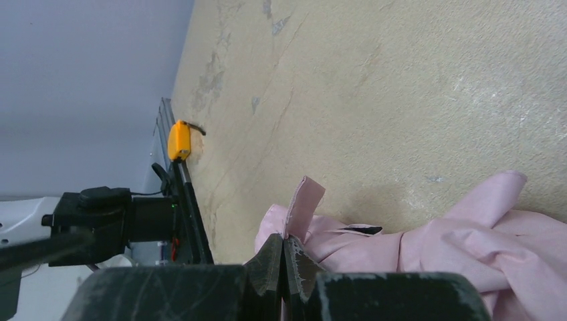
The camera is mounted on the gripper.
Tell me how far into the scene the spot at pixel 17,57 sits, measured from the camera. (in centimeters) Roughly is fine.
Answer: approx. 47 cm
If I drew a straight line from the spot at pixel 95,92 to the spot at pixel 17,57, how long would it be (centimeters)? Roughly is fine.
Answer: approx. 12 cm
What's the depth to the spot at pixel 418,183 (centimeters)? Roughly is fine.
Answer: approx. 14 cm
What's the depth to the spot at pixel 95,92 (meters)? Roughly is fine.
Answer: approx. 0.55 m
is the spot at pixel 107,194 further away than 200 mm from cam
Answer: yes
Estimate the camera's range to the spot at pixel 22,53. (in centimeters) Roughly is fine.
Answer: approx. 47 cm
